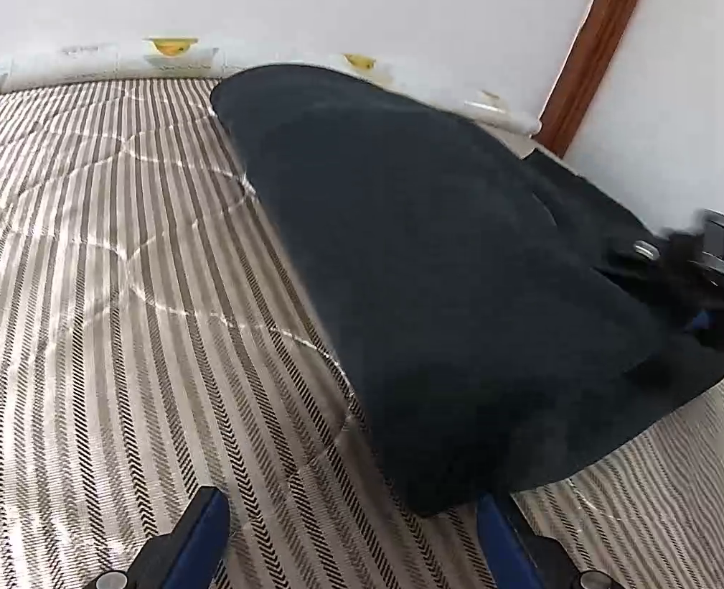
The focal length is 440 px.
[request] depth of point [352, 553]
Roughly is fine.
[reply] 5in
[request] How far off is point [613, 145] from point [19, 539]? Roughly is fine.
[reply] 39in
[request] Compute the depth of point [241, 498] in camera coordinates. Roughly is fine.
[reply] 5in
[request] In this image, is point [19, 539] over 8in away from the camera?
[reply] no
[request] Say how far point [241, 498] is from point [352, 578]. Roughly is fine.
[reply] 2in
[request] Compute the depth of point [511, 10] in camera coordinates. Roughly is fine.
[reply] 25in
